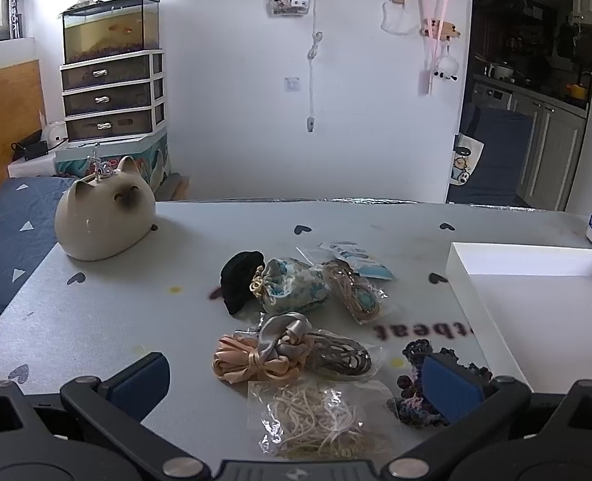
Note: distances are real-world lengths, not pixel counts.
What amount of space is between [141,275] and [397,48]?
1.218 m

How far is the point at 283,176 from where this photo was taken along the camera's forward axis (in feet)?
4.899

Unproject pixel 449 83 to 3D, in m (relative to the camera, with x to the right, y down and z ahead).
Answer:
(0.584, -0.613, 1.304)

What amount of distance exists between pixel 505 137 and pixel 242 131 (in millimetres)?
1118

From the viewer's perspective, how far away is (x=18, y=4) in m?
0.999

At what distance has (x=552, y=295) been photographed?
1.501 feet

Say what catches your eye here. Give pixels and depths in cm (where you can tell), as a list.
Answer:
- dark crocheted scrunchie (414,398)
- floral pouch (291,285): 40.9 cm
- black band (237,277)
- empty white tray (466,282): 42.5 cm
- fish tank (109,33): 101.1 cm

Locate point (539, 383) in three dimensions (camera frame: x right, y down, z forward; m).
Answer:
(0.260, 0.147, 0.326)

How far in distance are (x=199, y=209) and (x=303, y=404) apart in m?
0.454

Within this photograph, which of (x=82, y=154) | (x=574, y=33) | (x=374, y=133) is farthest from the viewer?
(x=574, y=33)

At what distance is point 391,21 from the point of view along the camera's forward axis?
1193mm

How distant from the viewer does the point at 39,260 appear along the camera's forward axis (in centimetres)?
72.1

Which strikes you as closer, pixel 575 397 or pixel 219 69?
pixel 575 397

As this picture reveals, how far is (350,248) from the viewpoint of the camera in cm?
52.9

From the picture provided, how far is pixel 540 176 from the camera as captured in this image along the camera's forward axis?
2222mm

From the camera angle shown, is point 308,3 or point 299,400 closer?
point 299,400

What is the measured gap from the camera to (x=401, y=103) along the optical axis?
1.357 metres

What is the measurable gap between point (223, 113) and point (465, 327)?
120.5cm
